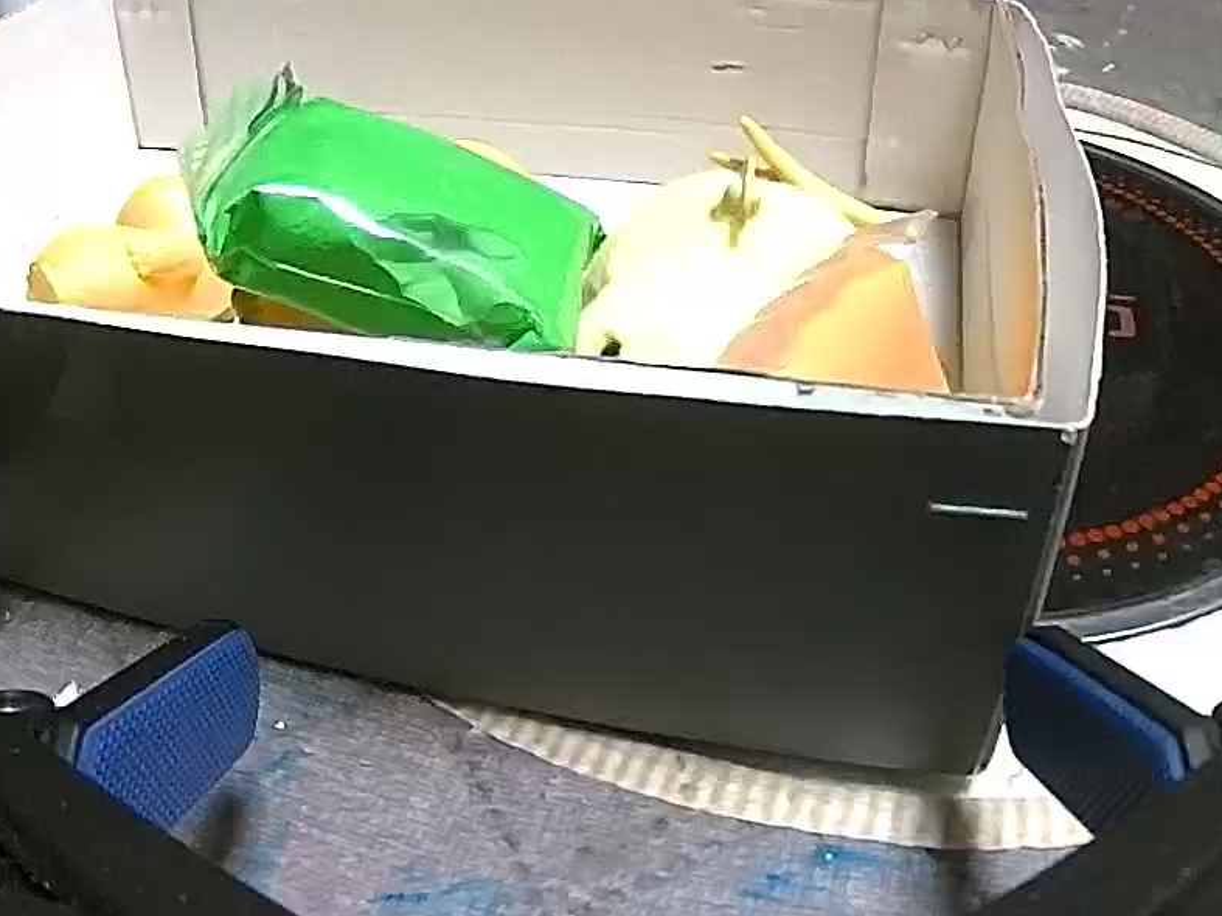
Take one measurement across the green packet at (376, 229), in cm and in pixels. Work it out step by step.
Real size ≈ 7.1 cm
Edges: (187, 145), (579, 320)
Size in pixels = √((579 − 187)² + (320 − 145)²) = 429 px
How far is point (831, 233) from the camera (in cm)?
20.2
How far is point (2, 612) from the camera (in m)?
0.202
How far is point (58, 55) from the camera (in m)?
0.315
